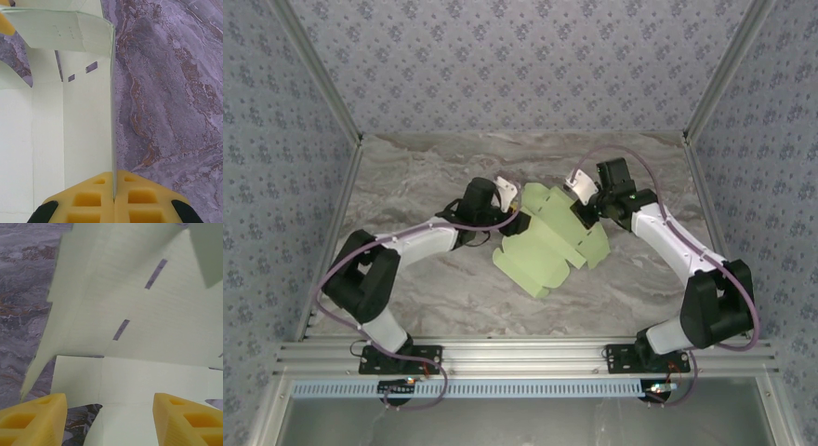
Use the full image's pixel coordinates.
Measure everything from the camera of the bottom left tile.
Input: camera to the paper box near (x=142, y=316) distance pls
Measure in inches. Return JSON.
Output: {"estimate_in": 5.1}
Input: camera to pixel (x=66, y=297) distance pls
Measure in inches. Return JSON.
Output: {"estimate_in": 3.9}
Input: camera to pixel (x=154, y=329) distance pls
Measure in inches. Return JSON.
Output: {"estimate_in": 5.6}
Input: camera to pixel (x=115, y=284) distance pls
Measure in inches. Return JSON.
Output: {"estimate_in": 4.2}
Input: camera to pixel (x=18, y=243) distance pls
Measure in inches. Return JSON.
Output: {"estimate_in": 10.1}
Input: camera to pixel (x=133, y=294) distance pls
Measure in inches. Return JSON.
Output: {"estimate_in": 4.5}
